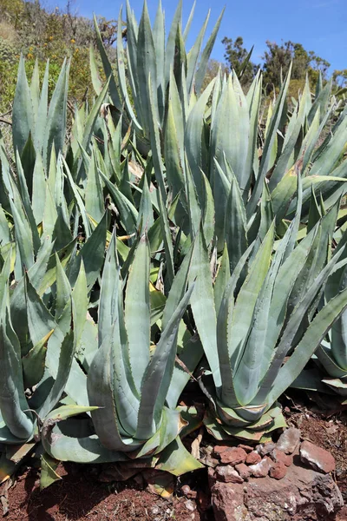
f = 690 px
The estimated depth of the rock near <278, 497> from the camera is 2.4 m.
Of point <22, 260> and the agave plant near <133, 374>, the shallower in depth is the agave plant near <133, 374>.
From the small stone near <317, 458> to the agave leaf near <224, 333> it is 0.6 m.
Measured from the camera, the farther of point <335, 352> and point <146, 403> is point <335, 352>.
A straight line from the agave plant near <133, 374> to the rock near <278, 497> would be 0.7 m long.
The real-world distance between point <75, 309> and point <146, 403> is approximately 0.5 m.
The small stone near <317, 458> sits 2.6 m from the camera.
The estimated distance from point <22, 260> to point <335, 352> is 1.4 m.
